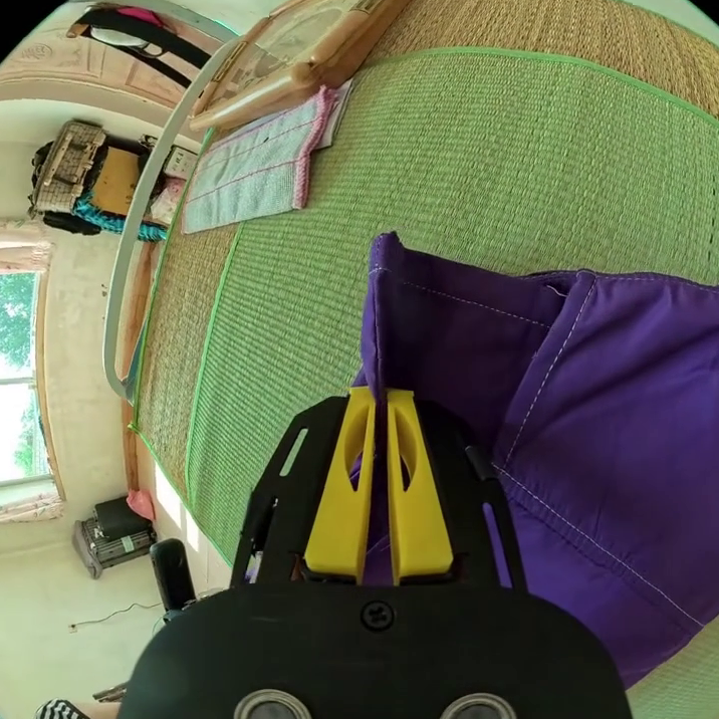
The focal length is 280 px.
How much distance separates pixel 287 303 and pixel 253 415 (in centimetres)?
14.8

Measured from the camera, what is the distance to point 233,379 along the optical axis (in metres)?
0.38

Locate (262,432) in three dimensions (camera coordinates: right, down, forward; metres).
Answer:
(-0.124, 0.089, 0.339)

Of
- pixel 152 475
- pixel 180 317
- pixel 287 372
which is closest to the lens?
pixel 287 372

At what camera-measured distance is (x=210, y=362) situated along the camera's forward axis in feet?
1.36

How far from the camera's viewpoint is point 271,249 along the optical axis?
34.5 centimetres

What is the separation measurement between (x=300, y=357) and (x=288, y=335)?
0.03 m

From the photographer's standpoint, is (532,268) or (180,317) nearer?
(532,268)

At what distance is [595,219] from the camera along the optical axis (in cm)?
15.5

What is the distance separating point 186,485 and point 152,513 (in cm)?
289.7

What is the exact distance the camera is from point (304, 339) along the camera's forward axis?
0.30 meters

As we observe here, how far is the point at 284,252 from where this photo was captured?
0.33 meters

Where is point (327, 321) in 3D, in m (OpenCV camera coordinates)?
(-0.032, -0.038, 0.286)

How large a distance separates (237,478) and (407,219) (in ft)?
1.27

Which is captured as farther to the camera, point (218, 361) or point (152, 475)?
point (152, 475)

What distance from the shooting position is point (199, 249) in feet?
1.54

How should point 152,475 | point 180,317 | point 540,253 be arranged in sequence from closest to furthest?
point 540,253, point 180,317, point 152,475

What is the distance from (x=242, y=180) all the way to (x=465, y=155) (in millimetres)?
338

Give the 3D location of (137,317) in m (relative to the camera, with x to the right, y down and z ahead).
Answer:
(-2.019, -0.446, 2.145)

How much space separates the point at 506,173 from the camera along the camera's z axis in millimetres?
193

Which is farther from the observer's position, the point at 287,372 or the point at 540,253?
the point at 287,372

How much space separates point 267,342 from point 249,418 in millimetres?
103

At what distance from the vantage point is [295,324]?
1.026 ft
